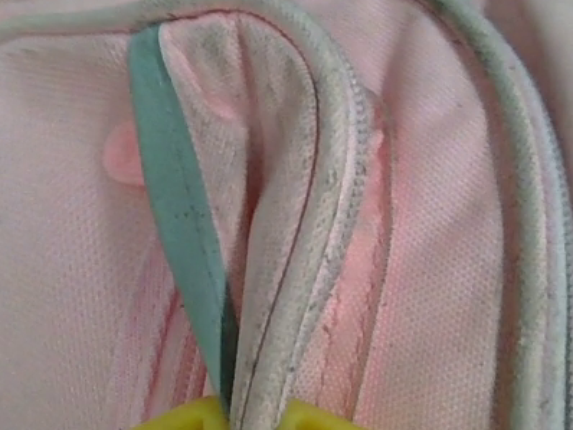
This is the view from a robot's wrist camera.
| the point at column 282, row 384 depth estimate (mm) | 77 |
| distance from camera to the point at column 313, row 250 (mm) | 83 |
| depth of the point at column 320, row 107 (mm) | 94 |
